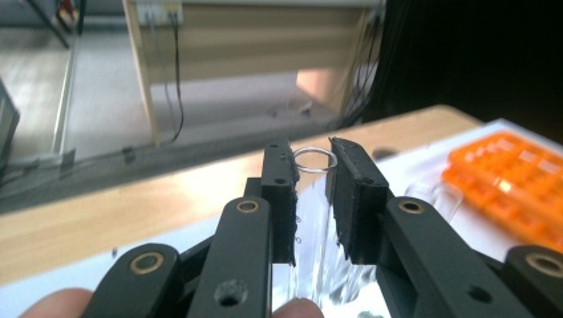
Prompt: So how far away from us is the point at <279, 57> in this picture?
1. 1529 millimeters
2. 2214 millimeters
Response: 1

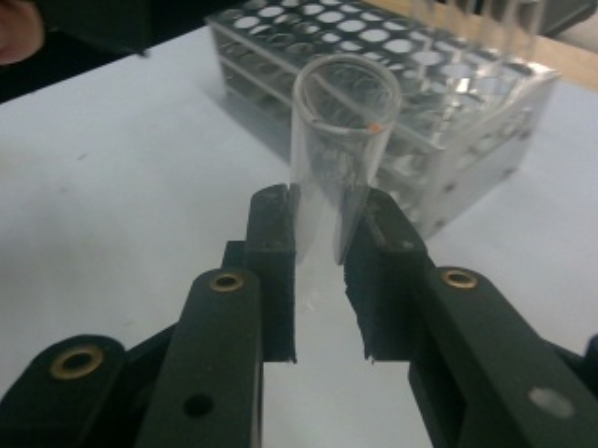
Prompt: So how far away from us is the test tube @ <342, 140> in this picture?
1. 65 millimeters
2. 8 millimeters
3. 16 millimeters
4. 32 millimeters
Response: 1

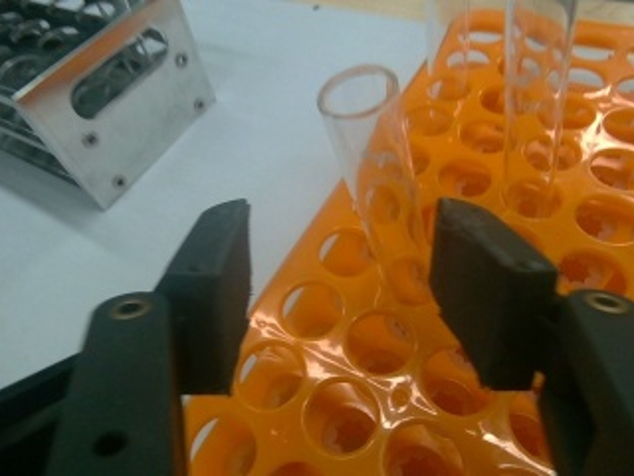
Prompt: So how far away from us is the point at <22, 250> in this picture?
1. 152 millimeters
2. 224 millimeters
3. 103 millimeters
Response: 2

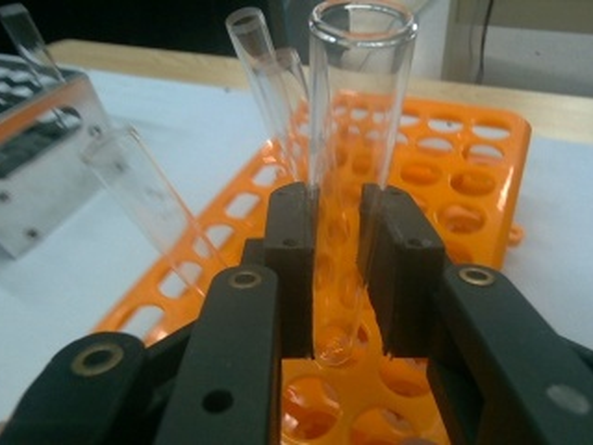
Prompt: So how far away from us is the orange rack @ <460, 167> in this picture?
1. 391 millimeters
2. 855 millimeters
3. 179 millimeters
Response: 3

